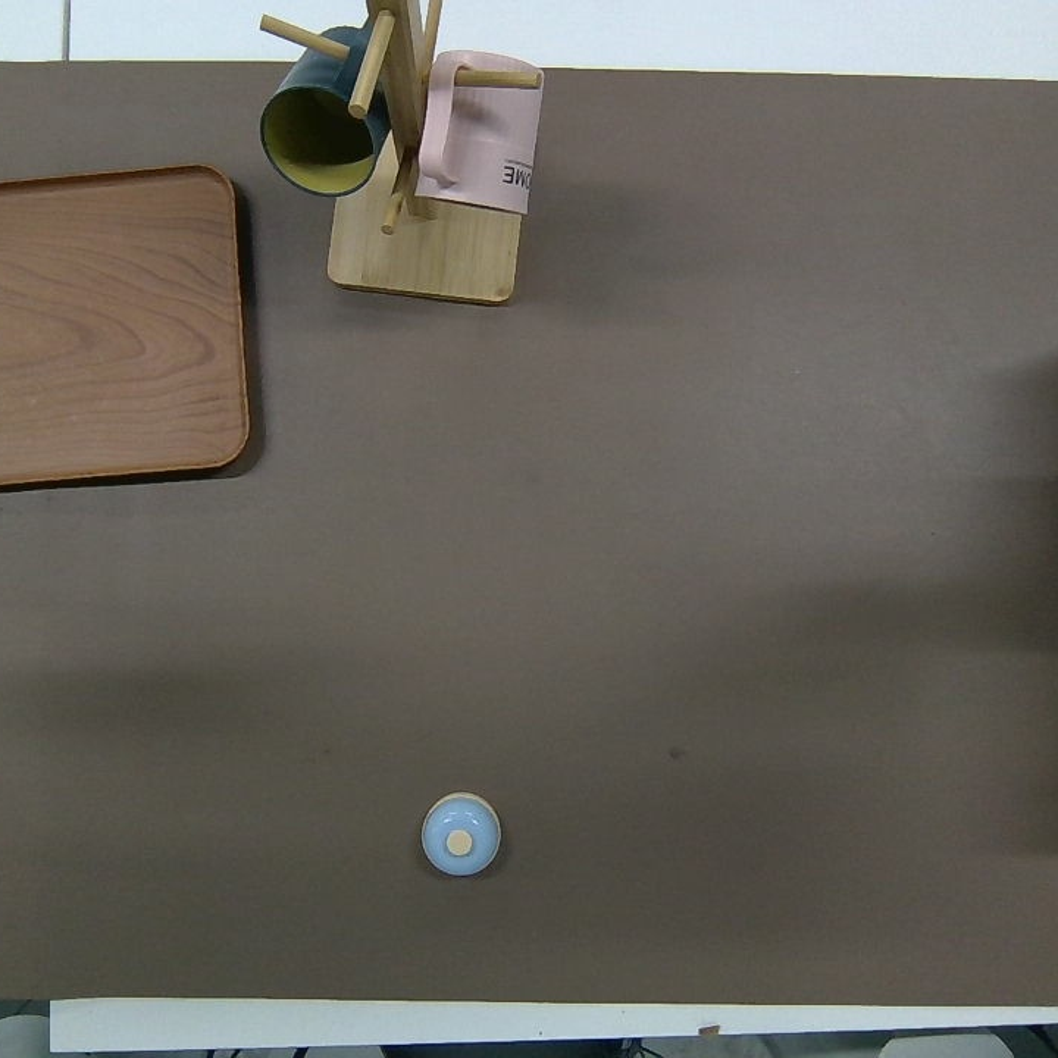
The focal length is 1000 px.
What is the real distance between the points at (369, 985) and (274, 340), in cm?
54.7
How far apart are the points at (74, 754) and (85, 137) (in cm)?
53.4
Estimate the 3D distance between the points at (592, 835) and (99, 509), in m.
0.50
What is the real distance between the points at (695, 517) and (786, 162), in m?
0.33
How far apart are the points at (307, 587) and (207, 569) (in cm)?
8.6
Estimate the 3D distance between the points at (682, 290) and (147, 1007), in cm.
75.0
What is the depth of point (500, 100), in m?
0.68
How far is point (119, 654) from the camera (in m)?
0.84
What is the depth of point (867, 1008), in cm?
82.1
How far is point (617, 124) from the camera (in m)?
0.88
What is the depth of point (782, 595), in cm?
84.8
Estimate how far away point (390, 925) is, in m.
0.82
